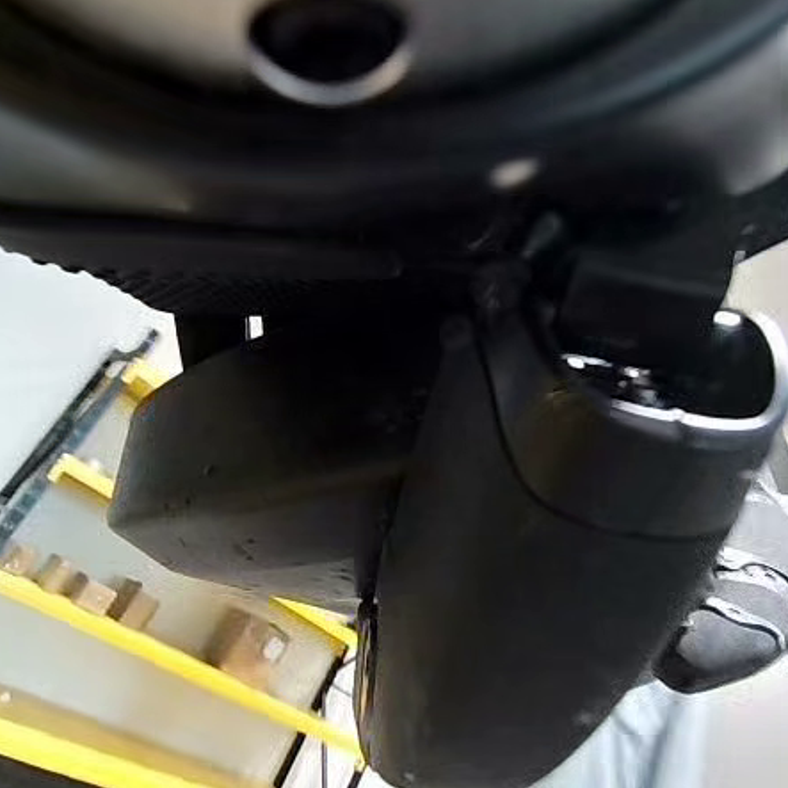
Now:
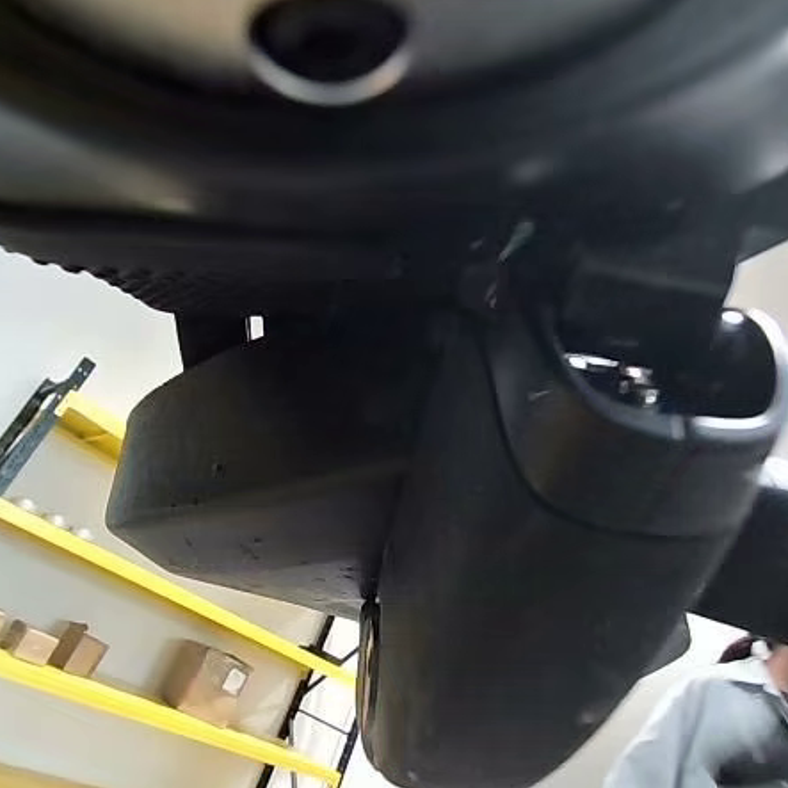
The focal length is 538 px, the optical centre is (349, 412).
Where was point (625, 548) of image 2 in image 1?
on the gripper
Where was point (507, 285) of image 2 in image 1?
on the gripper
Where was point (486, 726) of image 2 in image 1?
on the gripper
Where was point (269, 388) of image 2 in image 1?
on the gripper
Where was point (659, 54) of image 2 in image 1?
on the gripper
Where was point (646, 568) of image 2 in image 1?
on the gripper
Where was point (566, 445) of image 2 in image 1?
on the gripper
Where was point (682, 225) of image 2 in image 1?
on the gripper
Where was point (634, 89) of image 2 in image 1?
on the gripper
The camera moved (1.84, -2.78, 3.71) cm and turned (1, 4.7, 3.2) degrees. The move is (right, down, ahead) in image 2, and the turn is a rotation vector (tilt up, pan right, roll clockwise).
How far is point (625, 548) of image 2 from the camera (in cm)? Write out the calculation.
Match in image 1: it moves with the camera, so can't triangulate
Depth by eye ≈ 6.6 cm
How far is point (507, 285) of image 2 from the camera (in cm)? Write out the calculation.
Match in image 1: it moves with the camera, so can't triangulate
Depth by eye ≈ 6.6 cm
